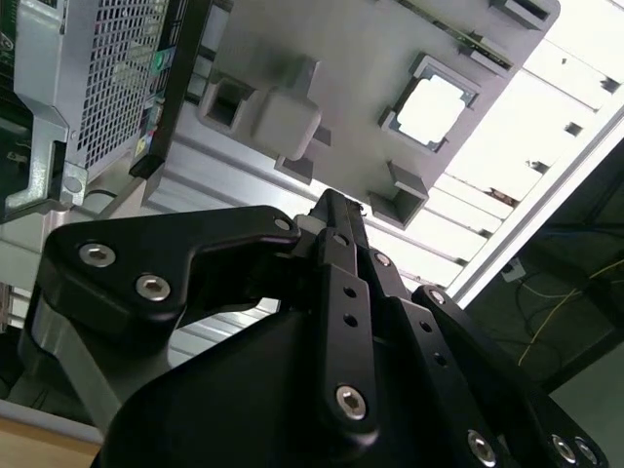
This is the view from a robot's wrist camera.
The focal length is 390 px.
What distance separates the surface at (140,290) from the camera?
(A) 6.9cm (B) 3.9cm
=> A
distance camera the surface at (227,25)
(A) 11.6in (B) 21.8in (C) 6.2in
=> A
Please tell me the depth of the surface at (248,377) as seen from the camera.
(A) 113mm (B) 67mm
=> B
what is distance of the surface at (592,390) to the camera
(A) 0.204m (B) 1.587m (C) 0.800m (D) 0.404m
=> B
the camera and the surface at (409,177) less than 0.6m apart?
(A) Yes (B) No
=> A
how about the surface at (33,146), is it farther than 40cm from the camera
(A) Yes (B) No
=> B
